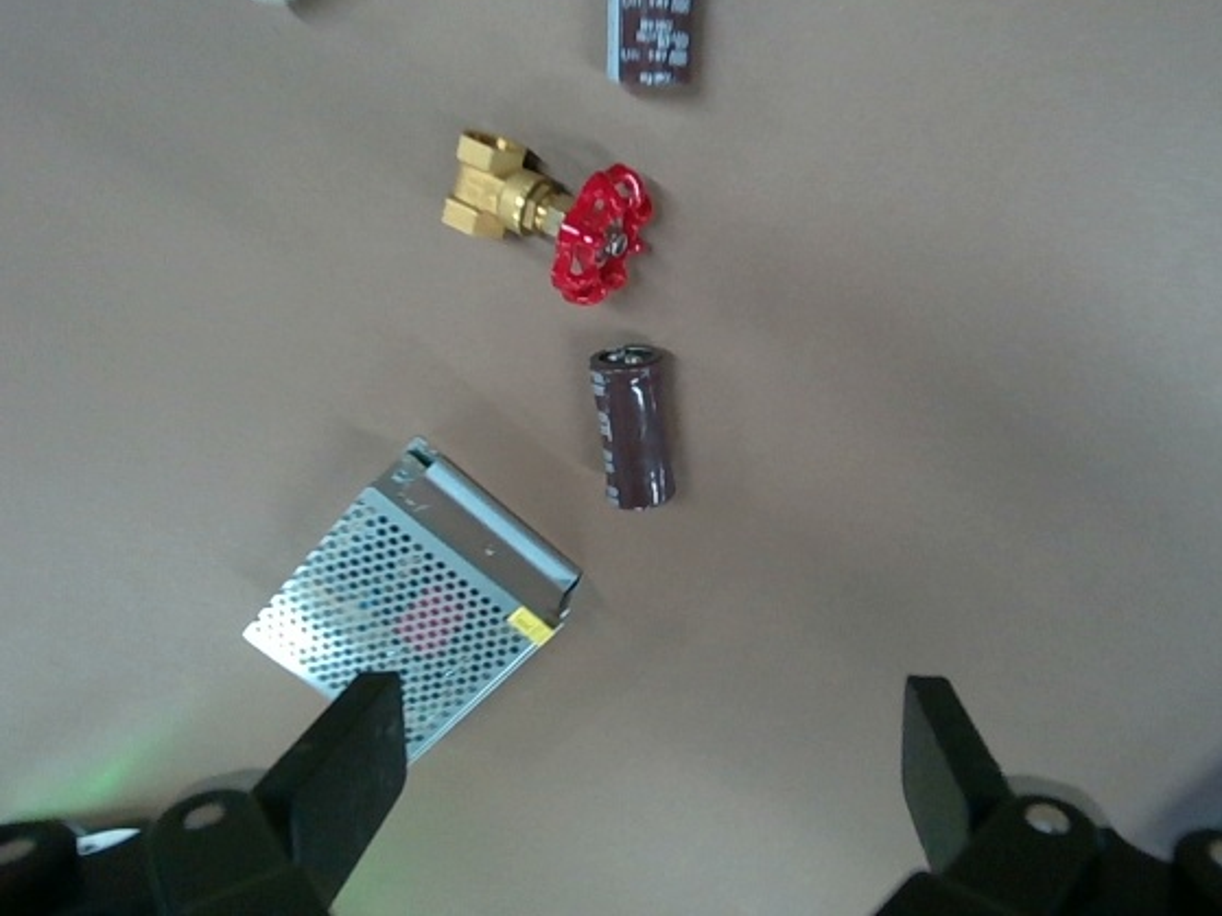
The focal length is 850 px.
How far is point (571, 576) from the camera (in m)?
0.387
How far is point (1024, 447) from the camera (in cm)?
34.6
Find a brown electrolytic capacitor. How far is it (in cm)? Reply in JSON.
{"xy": [628, 374], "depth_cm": 32.7}
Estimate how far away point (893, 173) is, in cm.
31.2
